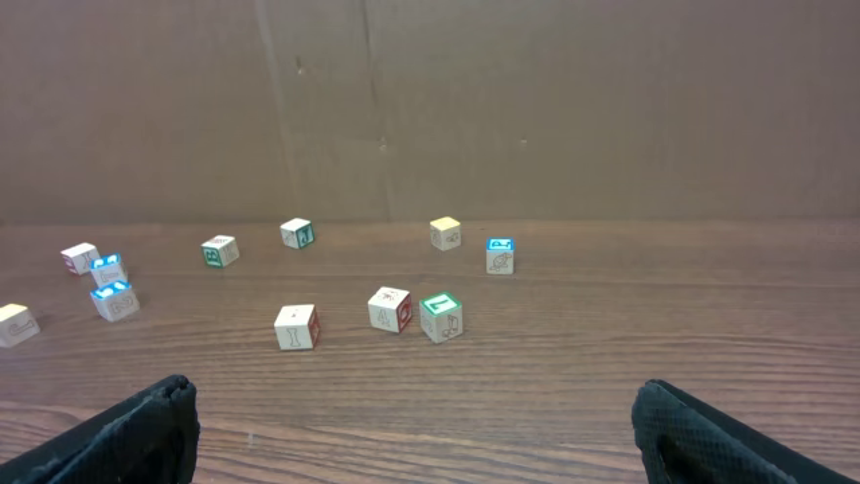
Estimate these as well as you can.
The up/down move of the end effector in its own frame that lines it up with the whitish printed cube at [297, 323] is 15.7 cm down.
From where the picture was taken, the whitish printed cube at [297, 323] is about 38.8 cm away.
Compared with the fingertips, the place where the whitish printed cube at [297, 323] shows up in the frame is higher.
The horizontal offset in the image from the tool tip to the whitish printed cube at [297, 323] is 11.6 cm left.
